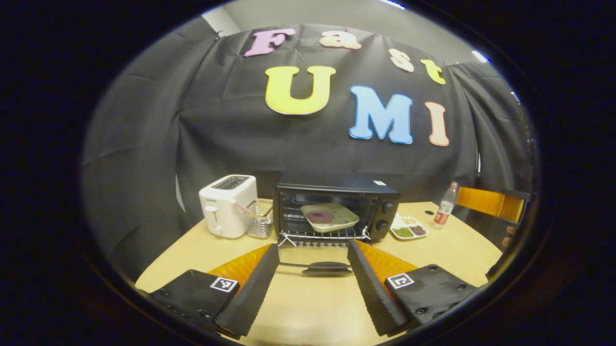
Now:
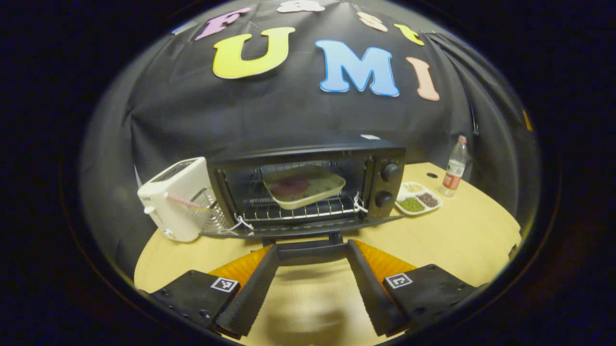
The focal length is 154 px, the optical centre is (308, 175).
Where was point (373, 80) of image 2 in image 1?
[392, 128]
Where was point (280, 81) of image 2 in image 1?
[320, 122]
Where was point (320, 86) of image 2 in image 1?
[350, 132]
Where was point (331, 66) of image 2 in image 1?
[361, 114]
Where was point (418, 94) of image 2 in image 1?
[430, 140]
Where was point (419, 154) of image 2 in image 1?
[423, 194]
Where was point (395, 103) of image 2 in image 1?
[408, 150]
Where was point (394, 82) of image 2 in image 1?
[410, 130]
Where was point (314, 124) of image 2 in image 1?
[341, 163]
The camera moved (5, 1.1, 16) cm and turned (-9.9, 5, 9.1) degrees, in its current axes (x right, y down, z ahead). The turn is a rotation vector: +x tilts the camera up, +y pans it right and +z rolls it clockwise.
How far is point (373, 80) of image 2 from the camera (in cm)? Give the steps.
Same point in image 1: (392, 128)
Lens distortion: too large to triangulate
Estimated depth ≈ 50.4 cm
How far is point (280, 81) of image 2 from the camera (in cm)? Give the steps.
Same point in image 1: (320, 122)
Lens distortion: too large to triangulate
Estimated depth ≈ 47.9 cm
